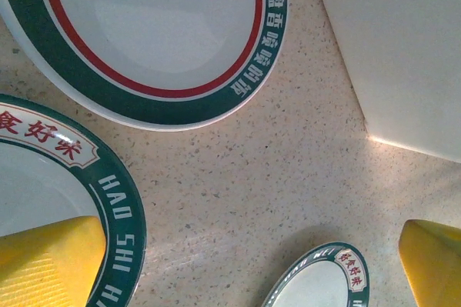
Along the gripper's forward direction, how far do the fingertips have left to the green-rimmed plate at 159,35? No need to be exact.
13 cm
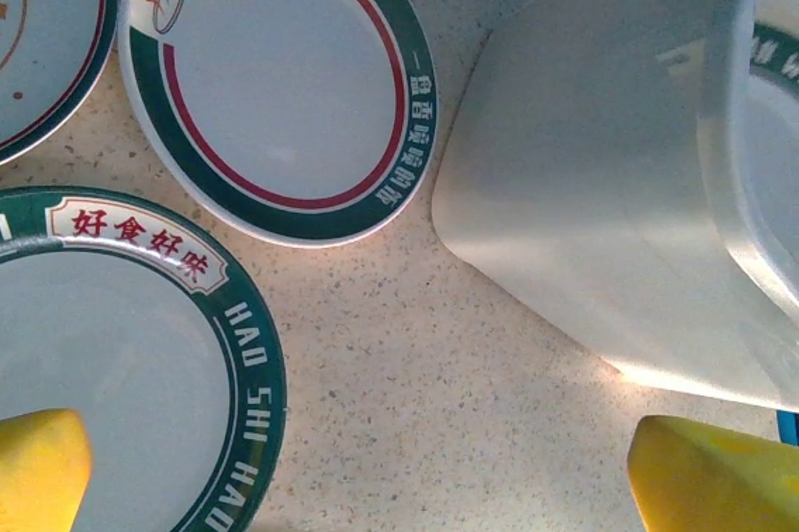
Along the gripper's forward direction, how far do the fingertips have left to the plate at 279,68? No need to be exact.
23 cm
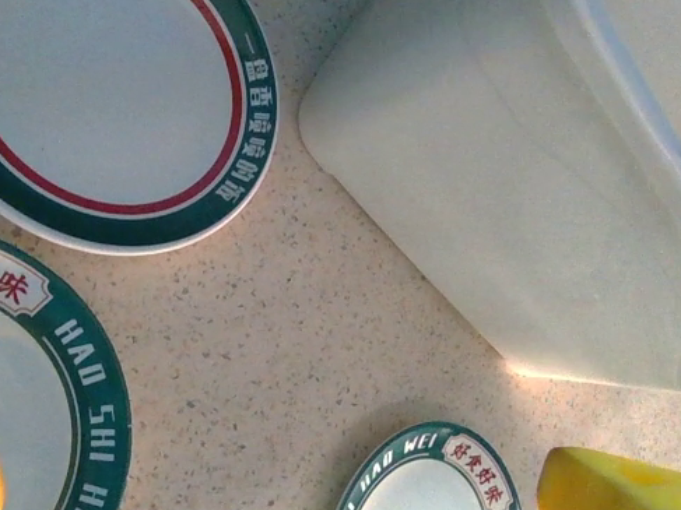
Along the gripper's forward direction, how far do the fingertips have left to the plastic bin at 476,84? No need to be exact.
16 cm
